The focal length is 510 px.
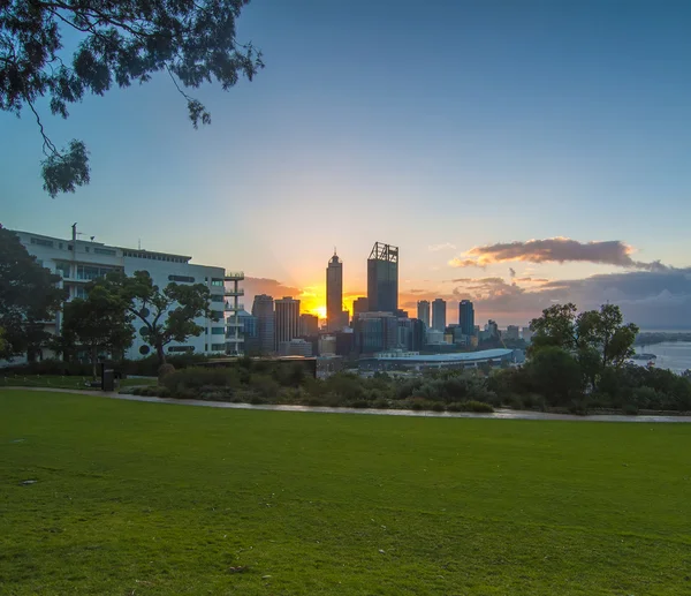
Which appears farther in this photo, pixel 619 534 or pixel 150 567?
pixel 619 534

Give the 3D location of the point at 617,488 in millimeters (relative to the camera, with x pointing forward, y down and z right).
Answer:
(6887, 2556, 3664)

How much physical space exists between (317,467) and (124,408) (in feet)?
33.7

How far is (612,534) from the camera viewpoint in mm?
5172

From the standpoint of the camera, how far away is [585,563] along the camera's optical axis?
4492 mm

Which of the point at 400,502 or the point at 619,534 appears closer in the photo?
the point at 619,534

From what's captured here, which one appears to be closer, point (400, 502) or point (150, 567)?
point (150, 567)

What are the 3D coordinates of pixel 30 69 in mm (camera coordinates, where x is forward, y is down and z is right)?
(8242, -3671, -5071)

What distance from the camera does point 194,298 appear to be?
32781 mm

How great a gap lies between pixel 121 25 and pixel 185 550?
26.9 feet

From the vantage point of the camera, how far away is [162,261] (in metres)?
58.5

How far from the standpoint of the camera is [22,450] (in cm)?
880

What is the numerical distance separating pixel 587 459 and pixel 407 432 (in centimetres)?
399

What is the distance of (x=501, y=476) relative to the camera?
737 centimetres

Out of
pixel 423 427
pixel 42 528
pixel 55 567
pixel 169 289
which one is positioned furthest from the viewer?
pixel 169 289

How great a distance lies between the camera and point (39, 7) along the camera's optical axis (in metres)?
7.64

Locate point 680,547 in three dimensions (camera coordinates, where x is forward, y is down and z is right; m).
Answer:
(4.87, 2.37, 3.18)

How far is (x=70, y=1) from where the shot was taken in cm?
796

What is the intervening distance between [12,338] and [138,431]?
26.1m

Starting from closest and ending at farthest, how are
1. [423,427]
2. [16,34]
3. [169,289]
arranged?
1. [16,34]
2. [423,427]
3. [169,289]

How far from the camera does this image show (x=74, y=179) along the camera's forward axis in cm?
888

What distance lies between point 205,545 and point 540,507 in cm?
380

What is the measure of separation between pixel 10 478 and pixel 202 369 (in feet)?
53.8
